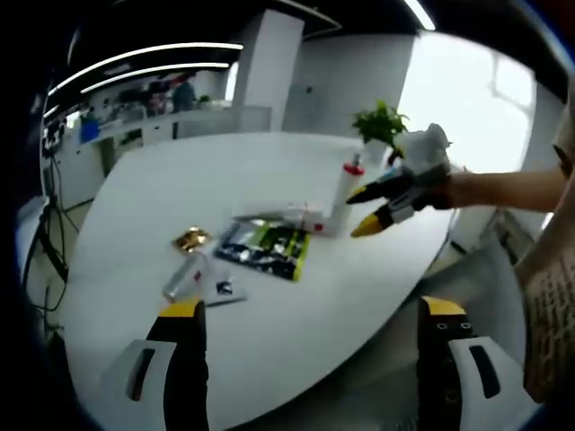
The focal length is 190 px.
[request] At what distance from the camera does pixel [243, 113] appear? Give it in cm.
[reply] ~166.0 centimetres
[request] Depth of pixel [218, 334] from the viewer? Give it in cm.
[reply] ~18.2 centimetres
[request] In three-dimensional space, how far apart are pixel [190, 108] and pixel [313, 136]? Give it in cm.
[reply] ~317.3 centimetres
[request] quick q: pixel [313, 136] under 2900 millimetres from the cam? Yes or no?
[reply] yes
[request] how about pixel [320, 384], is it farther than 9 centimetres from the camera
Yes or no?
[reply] yes
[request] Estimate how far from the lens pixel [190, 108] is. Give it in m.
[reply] ~2.759 metres
